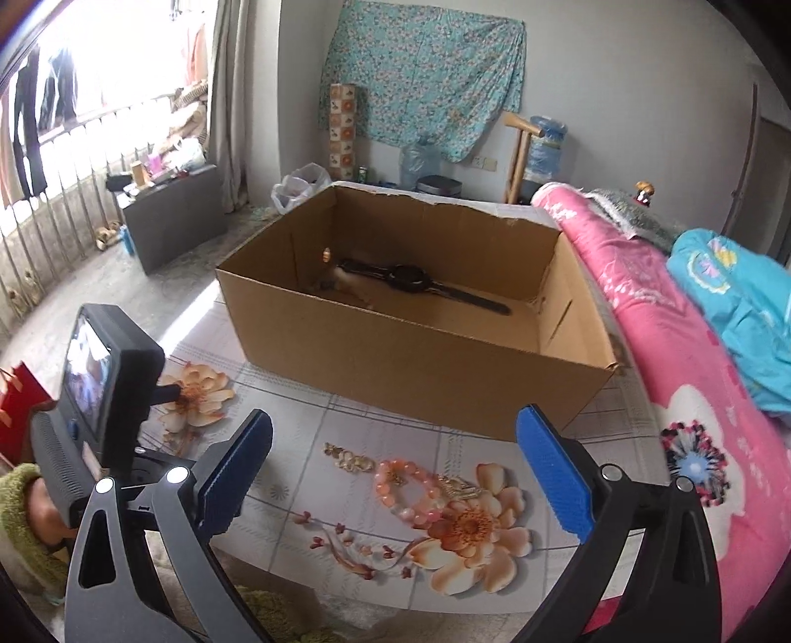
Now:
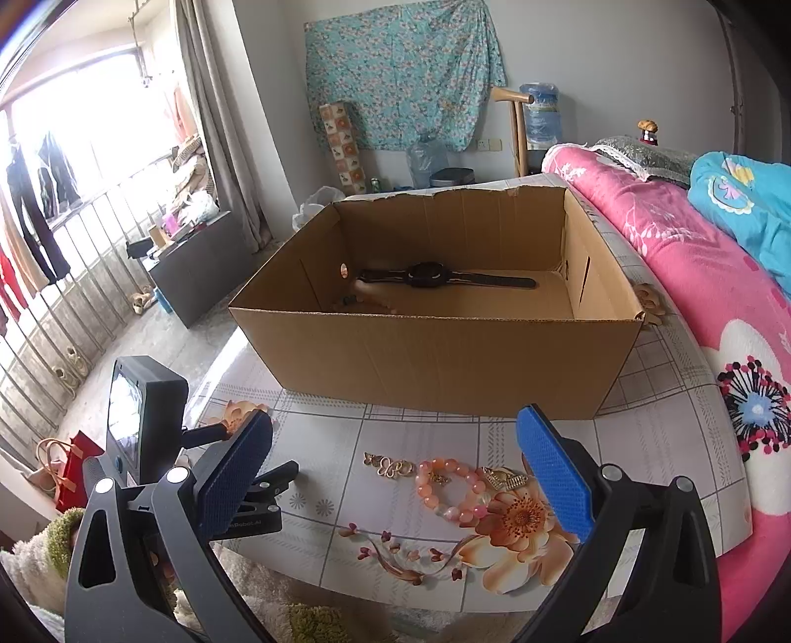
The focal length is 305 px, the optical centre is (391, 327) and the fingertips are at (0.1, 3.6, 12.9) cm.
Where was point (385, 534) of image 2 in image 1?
[339, 526]
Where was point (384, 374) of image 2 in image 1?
[360, 370]
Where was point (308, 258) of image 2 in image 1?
[299, 236]
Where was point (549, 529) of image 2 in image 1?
[495, 540]
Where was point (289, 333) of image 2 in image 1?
[270, 308]
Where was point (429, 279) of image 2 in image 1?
[409, 283]
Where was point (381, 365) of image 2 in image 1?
[360, 362]
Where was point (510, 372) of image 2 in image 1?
[483, 392]
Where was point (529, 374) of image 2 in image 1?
[499, 397]
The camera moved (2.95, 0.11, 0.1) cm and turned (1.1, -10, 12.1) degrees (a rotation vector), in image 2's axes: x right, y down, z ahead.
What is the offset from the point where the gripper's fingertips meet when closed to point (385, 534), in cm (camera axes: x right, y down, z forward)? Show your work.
Same point in image 1: (339, 526)
Lens distortion: large, but it mostly cancels out here
Corrected for the turn = (339, 526) rotated by (-1.1, 10, -12.1) degrees = (436, 535)
Parallax in x = 436 - 385 = 51 px
Pixels from centre = 436 - 391 = 45 px
Depth = (focal length × move right - pixels from centre × move ahead) / parallax = (305 × 2.95 - 45 × 0.1) / 51 = (899.75 - 4.5) / 51 = 895.25 / 51 = 17.6 cm
Right of the camera ≈ -0.4 cm
Down from the camera ≈ 14.4 cm
Offset = (right, down, depth) - fingertips = (-0.4, 14.4, 17.6) - (0.1, 3.6, 12.9) = (-0.5, 10.8, 4.7) cm
Would closing now pinch that exact spot? no
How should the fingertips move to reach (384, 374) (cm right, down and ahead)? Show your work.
Same point in image 1: (360, 370)
Lens distortion: small
Corrected for the turn = (360, 370) rotated by (-1.1, 10, -12.1) degrees = (423, 376)
Parallax in x = 423 - 384 = 39 px
Pixels from centre = 423 - 391 = 32 px
Depth = (focal length × move right - pixels from centre × move ahead) / parallax = (305 × 2.95 - 32 × 0.1) / 39 = (899.75 - 3.2) / 39 = 896.55 / 39 = 23.0 cm
Right of the camera = (x - centre x) × depth / focal length = (384 - 391) × 23.0 / 305 = -0.5 cm
Down from the camera = (y - centre y) × depth / focal length = (374 - 327) × 23.0 / 305 = 3.5 cm
Offset = (right, down, depth) - fingertips = (-0.5, 3.5, 23.0) - (0.1, 3.6, 12.9) = (-0.6, -0.1, 10.1) cm
Would closing now pinch that exact spot? no
